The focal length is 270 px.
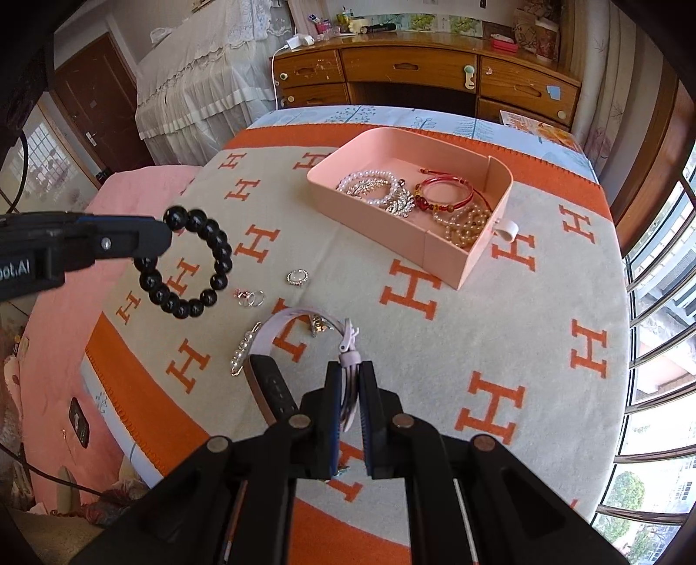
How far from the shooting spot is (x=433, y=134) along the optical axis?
31.8cm

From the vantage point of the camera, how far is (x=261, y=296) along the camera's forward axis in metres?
0.243

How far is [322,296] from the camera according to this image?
230mm

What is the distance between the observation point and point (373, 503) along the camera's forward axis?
0.147 m

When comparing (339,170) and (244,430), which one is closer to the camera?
(244,430)

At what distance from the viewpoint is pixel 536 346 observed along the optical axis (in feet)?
0.566

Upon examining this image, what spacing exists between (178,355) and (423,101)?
1.115 m

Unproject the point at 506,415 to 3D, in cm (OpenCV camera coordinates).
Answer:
(11.4, 8.4, 15.6)

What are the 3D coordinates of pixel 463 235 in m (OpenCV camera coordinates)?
(0.106, -0.059, 0.225)

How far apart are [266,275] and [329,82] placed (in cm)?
101.3

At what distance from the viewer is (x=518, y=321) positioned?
0.185 m

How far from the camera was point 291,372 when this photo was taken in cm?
20.4

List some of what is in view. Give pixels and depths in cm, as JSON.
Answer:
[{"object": "cloth", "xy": [435, 357], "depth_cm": 18.8}]

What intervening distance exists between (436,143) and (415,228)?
0.137 meters

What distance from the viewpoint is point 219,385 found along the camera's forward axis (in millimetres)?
209

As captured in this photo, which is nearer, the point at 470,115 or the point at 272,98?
the point at 470,115

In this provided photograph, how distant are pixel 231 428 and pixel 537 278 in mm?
297

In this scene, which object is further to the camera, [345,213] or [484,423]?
[345,213]
